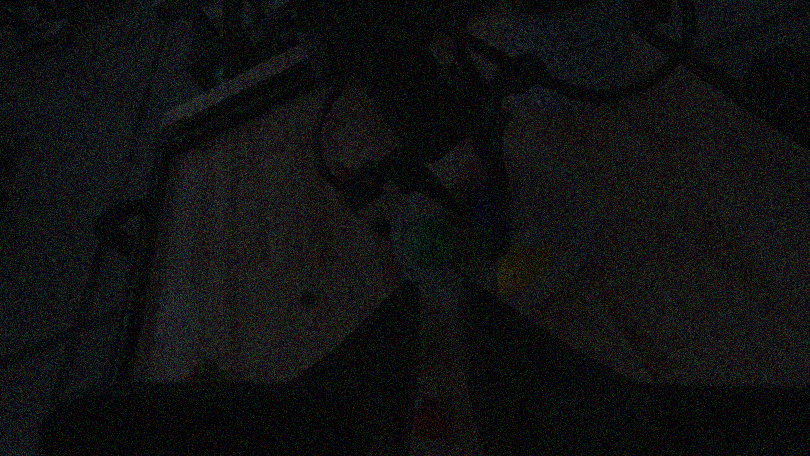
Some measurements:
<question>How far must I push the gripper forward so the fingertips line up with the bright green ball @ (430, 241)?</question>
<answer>Projected onto the approach axis, the distance from the fingertips to the bright green ball @ (430, 241) comes to 9.9 inches.</answer>
